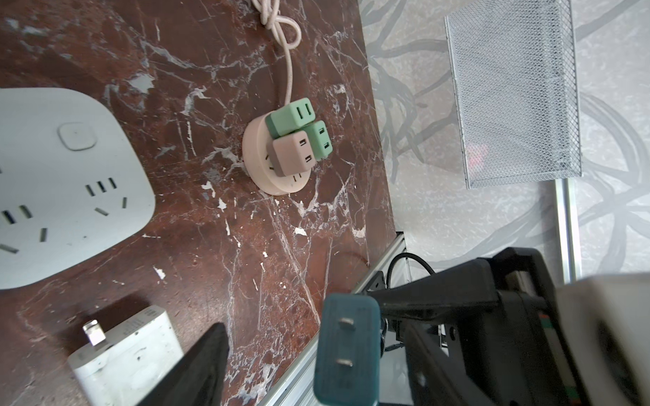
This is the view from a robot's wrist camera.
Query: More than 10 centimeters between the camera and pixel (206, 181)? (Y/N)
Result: Y.
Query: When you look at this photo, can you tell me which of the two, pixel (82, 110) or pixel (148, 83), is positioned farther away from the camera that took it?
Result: Pixel (148, 83).
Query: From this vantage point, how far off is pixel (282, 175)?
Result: Around 29 centimeters.
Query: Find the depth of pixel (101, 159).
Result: Around 16 centimeters.
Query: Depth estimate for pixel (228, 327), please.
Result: Around 25 centimeters.
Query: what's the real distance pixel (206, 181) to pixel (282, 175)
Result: Around 8 centimeters.
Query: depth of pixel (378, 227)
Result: Around 61 centimeters.
